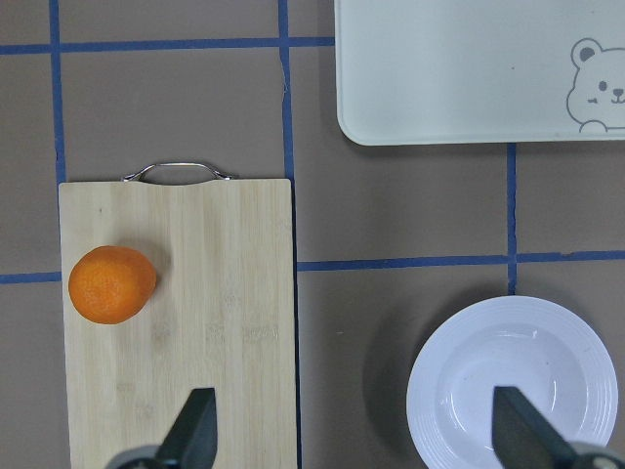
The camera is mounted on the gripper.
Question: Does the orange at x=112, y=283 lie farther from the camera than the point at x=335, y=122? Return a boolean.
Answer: False

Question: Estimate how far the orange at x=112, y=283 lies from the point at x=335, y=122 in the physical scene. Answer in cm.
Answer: Estimated: 27.5 centimetres.

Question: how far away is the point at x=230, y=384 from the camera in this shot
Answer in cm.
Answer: 48.7 centimetres or so.

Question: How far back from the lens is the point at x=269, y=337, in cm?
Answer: Looks like 48.6 centimetres.

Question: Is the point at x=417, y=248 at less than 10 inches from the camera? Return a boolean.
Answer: False

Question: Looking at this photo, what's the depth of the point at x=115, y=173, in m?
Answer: 0.485 metres.

